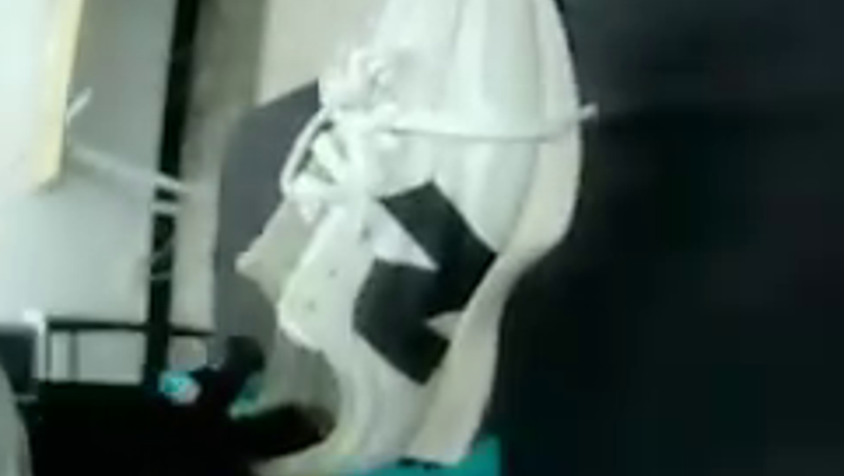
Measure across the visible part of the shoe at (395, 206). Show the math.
Real size ≈ 12.2 cm
Edges: (288, 159), (528, 265)
Size in the image = √((528 − 288)² + (265 − 159)²) = 262 px
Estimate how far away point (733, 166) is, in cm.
42.6
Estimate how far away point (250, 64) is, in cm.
294.9
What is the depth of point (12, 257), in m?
3.009
